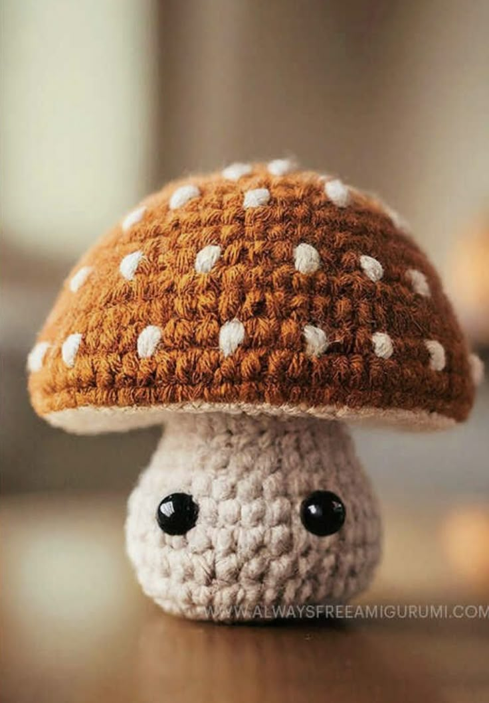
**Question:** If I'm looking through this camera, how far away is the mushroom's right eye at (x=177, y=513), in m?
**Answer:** I'd say 0.269 m.

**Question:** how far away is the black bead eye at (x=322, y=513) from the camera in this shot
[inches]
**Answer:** Maybe 10.5 in.

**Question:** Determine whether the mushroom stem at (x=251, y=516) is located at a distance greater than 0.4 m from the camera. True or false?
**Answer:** False

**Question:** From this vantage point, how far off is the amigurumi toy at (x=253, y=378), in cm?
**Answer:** It's roughly 24.5 cm from the lens.

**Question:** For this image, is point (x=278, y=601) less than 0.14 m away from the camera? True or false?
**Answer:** False

